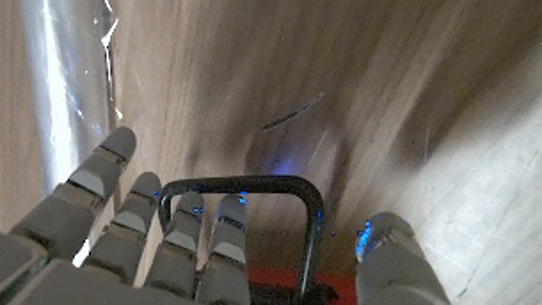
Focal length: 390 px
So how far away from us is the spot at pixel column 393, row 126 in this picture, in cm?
18.2 centimeters
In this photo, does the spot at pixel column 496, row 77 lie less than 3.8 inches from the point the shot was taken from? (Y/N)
N
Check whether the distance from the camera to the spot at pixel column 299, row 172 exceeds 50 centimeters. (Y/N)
N
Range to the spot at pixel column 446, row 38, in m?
0.165 meters
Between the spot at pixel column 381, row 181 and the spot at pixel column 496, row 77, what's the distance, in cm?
5.5 centimeters
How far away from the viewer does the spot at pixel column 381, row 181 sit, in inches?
7.5 inches
